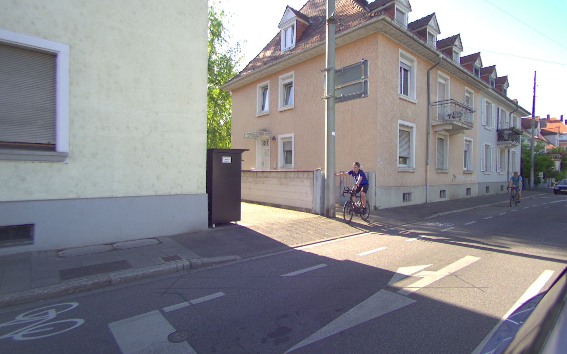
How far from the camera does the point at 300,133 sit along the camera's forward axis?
15571 mm

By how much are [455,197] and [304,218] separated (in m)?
12.8

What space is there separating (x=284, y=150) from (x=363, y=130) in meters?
5.52

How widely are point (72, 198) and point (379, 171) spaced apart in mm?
10467

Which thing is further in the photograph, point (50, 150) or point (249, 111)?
point (249, 111)

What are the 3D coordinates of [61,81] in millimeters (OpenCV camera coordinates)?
(-3976, -1617, 5349)

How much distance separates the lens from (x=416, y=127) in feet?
46.8

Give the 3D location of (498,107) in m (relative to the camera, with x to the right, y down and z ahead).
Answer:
(17.37, -5.05, 23.23)

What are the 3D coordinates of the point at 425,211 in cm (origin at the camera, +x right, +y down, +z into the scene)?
(582, 143, 1169)

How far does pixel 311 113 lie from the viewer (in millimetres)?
14967

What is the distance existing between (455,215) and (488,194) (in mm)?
12433

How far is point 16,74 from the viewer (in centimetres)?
507

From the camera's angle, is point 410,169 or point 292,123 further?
point 292,123

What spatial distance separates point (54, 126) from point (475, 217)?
41.7ft

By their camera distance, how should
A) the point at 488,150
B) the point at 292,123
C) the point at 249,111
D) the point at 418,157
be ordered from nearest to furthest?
the point at 418,157
the point at 292,123
the point at 249,111
the point at 488,150

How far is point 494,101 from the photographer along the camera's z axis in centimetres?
2230

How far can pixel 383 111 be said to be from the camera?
12.4 meters

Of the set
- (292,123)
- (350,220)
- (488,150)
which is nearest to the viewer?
(350,220)

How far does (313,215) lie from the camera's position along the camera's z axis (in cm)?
947

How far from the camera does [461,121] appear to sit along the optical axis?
50.1 ft

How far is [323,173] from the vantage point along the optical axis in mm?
9923

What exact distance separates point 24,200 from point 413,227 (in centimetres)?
907
